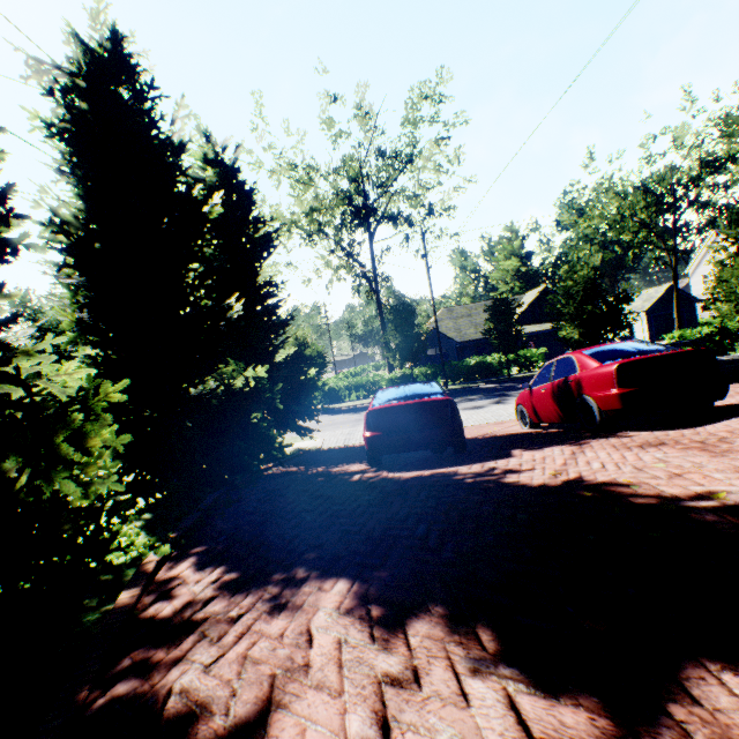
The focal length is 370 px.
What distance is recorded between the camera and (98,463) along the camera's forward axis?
498 centimetres

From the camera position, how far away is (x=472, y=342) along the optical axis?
40.2m

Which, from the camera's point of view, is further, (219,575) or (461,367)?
(461,367)

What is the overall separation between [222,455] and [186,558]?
4933mm

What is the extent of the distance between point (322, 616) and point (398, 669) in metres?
0.71

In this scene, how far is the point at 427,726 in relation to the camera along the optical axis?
1.67m

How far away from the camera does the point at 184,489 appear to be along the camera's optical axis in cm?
740

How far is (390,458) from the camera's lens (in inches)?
320

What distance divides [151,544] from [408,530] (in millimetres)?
3160

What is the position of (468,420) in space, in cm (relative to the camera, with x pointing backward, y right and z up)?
(-1570, 420, -218)

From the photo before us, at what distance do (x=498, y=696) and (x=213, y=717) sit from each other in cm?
144

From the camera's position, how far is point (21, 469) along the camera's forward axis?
2838 millimetres

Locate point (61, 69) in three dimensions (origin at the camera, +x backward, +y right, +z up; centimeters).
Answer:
(-730, -608, 592)

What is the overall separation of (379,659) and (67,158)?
10.3m

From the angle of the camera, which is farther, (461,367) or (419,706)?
(461,367)

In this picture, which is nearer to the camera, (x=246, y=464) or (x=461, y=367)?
(x=246, y=464)

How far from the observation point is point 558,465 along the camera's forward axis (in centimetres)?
491

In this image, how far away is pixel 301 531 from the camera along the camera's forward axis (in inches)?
172

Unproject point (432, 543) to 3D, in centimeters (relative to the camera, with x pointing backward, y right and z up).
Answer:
(-329, 56, -155)

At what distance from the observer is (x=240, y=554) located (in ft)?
13.1

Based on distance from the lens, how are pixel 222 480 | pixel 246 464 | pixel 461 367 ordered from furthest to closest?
pixel 461 367
pixel 246 464
pixel 222 480

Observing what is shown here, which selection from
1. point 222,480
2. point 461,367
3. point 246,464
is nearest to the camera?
point 222,480

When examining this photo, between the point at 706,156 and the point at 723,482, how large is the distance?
3342 centimetres
